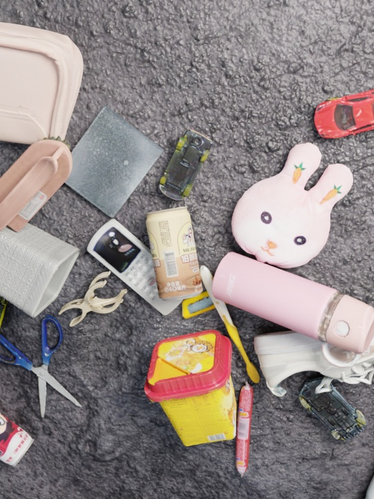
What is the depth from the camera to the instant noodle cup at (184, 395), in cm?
86.5
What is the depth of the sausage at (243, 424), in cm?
91.7
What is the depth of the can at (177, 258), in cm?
82.4
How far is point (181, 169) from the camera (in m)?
0.793
